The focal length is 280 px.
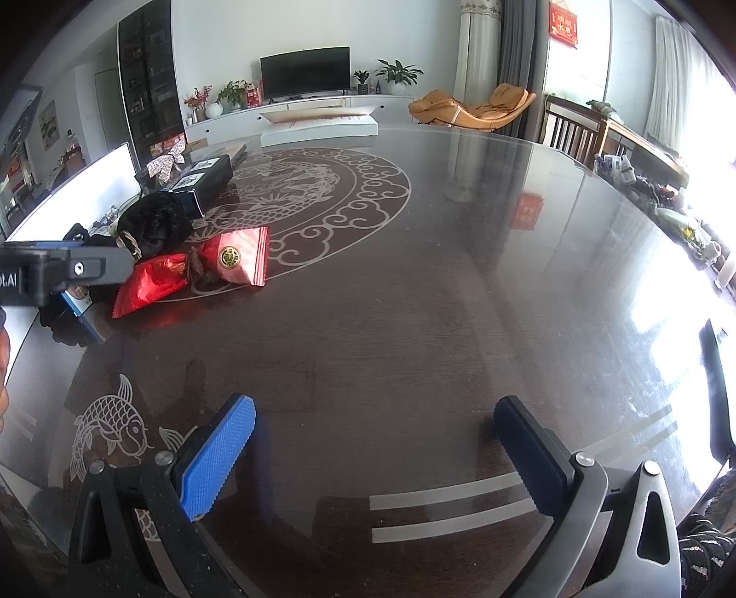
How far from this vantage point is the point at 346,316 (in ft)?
0.495

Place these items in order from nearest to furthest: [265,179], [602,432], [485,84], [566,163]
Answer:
[602,432] → [265,179] → [566,163] → [485,84]

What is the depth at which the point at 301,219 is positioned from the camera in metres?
0.221

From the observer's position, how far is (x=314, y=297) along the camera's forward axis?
160mm

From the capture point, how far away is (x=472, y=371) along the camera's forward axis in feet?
0.420

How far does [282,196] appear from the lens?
256 mm

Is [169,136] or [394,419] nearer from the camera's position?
[394,419]

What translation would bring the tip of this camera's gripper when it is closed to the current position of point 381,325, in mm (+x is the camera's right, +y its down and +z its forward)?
(4, -32, 18)

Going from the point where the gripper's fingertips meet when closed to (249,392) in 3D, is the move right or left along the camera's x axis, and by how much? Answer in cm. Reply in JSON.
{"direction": "left", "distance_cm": 5.9}

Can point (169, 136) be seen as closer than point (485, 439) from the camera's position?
No

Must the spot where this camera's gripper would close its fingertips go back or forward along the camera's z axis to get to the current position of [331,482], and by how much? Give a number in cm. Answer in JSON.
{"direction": "back", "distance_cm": 3.4}

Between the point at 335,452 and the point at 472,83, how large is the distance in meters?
2.982

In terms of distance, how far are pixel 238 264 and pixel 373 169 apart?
0.215 meters

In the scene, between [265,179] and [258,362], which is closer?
[258,362]

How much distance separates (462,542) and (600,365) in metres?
0.125

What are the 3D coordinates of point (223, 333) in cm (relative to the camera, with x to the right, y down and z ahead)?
(-8.3, 1.0, 14.3)

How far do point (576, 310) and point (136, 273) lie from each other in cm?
30.6

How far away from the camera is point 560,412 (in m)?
0.110

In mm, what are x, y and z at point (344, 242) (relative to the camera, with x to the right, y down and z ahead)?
(-20, -52, 197)

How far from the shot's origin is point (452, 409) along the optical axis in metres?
0.116

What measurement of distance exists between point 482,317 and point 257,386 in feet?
0.403

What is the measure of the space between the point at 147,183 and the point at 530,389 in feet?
1.529

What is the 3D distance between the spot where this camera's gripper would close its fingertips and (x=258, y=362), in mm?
59

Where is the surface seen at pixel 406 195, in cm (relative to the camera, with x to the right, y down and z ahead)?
(3.3, -11.4, 25.1)

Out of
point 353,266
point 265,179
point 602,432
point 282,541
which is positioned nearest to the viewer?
point 282,541

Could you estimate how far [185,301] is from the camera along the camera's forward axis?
0.160 metres

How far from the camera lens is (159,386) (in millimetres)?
118
